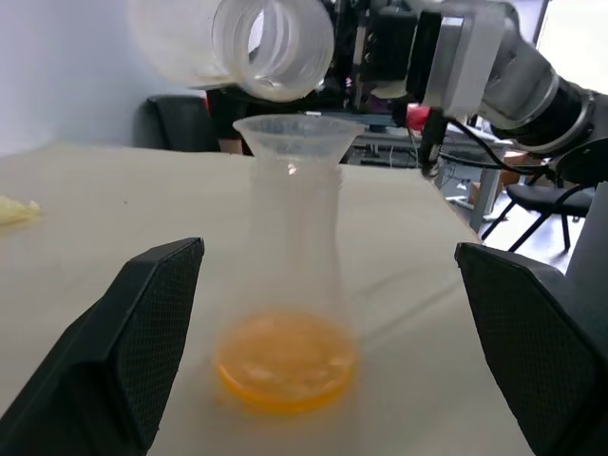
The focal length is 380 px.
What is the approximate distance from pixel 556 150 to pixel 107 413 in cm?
35.7

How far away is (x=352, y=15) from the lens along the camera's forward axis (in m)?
0.21

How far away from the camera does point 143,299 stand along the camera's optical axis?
6.5cm

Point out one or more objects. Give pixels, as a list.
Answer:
- bottle (288, 286)

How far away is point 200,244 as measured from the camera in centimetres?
10.1

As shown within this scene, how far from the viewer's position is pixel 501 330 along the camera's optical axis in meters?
0.08

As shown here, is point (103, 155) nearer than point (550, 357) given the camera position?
No

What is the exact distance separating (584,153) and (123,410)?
37.0cm

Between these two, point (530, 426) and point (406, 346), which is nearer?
point (530, 426)

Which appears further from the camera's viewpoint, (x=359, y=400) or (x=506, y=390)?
(x=359, y=400)

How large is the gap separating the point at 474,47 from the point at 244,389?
0.23 m

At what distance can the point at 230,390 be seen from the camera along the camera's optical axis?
0.21 meters

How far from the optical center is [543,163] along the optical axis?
33.1 cm

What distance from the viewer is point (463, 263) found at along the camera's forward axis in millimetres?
100

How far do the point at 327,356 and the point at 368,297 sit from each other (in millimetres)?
84

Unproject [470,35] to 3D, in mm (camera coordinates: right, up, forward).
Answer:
(89, 103, 197)

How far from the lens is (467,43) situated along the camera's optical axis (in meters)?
0.20

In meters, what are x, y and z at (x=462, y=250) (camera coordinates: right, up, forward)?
(0.043, -0.006, 0.100)
